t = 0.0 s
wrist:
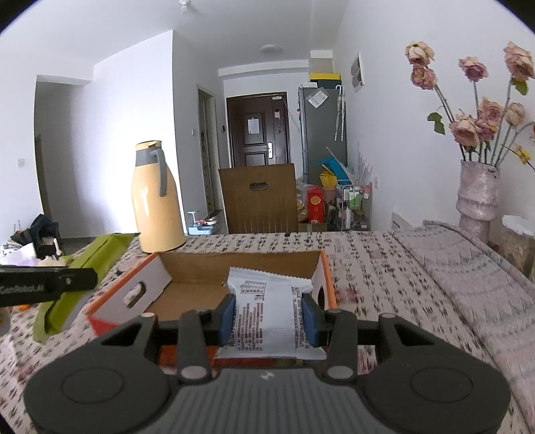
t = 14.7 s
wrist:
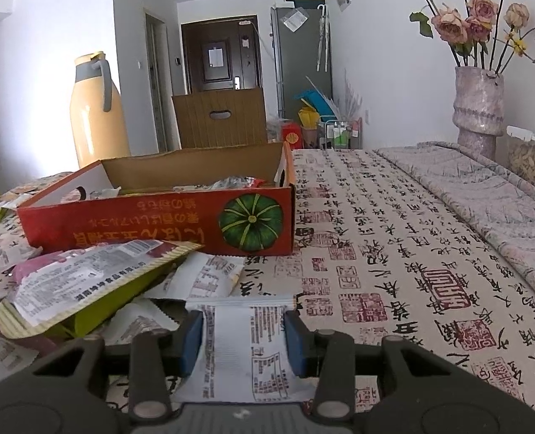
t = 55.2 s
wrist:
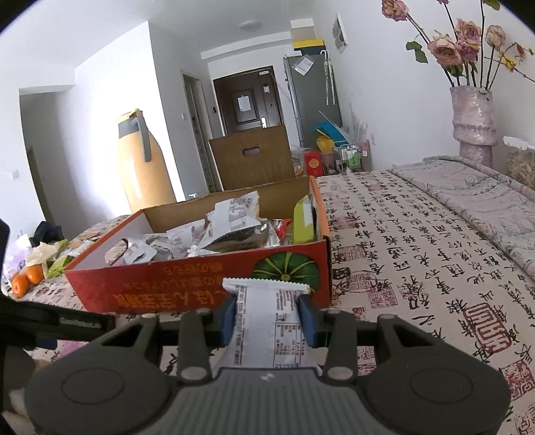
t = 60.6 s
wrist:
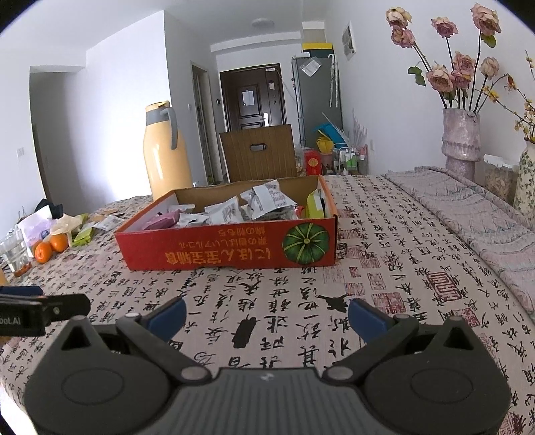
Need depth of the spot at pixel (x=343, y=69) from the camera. 216 cm.
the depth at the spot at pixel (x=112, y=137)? 259 cm.
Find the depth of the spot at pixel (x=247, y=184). 50 cm.
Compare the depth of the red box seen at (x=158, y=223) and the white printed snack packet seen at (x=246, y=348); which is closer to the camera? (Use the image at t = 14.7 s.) The white printed snack packet.
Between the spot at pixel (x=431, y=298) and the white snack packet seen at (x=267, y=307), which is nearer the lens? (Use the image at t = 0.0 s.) The white snack packet seen at (x=267, y=307).
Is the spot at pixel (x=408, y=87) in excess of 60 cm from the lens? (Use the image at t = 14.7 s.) Yep.
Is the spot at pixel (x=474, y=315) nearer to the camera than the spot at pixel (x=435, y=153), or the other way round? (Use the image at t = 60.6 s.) The spot at pixel (x=474, y=315).
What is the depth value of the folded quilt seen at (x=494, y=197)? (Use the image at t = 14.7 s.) 41 cm.
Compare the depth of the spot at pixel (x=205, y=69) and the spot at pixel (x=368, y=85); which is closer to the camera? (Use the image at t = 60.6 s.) The spot at pixel (x=368, y=85).
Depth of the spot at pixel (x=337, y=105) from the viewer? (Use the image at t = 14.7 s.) 274 cm.
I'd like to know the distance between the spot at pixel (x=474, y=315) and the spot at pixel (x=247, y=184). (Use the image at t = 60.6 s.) 45 cm.
